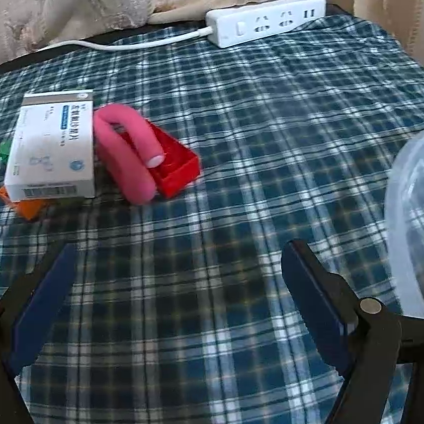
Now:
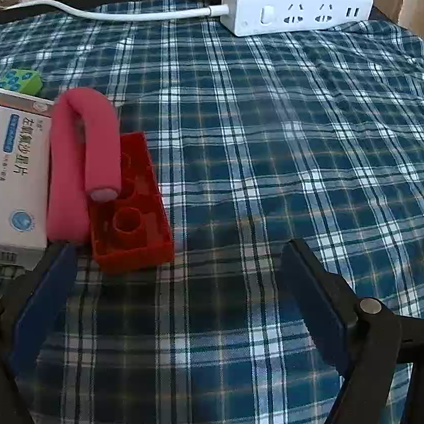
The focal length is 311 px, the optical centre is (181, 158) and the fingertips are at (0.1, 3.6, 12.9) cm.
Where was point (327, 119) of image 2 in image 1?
[287, 89]
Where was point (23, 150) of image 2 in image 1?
[74, 125]
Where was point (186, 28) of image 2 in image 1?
[184, 48]
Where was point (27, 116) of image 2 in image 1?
[74, 104]
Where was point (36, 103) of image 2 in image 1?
[80, 94]
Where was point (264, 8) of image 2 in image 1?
[238, 24]
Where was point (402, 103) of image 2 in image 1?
[349, 71]
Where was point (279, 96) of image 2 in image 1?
[254, 81]
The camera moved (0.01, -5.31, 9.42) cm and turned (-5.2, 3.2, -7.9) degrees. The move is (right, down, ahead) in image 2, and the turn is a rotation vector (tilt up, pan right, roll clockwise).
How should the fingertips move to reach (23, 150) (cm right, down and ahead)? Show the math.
Same point in image 1: (74, 125)
Lens distortion: large, but it mostly cancels out here
Without the rotation = (74, 125) rotated by (5.2, -3.2, 7.9) degrees = (60, 79)
Parallax in y = 79 - 150 = -71 px
Pixels from centre = 79 - 158 = -79 px
Depth = (focal length * move down - pixels from centre * move ahead) / parallax = (311 * (-5.31) - (-79) * 9.42) / (-71) = (-1651.41 - (-744.18)) / (-71) = -907.23 / (-71) = 12.8 cm
Right of the camera: about -7.2 cm
Down from the camera: about -0.4 cm
Offset = (right, down, depth) - fingertips = (-7.2, -0.4, 12.8) - (0.1, 3.6, 12.9) = (-7.3, -4.0, -0.1) cm
Would closing now pinch that exact spot? no
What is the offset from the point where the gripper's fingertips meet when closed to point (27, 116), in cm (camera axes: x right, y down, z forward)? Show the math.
Same point in image 1: (74, 104)
Lens distortion: too large to triangulate
Depth: about 14.9 cm
Right of the camera: about -8.1 cm
Down from the camera: about -2.2 cm
Offset = (right, down, depth) - fingertips = (-8.1, -2.2, 14.9) - (0.1, 3.6, 12.9) = (-8.2, -5.8, 2.0) cm
Would closing now pinch that exact spot? no
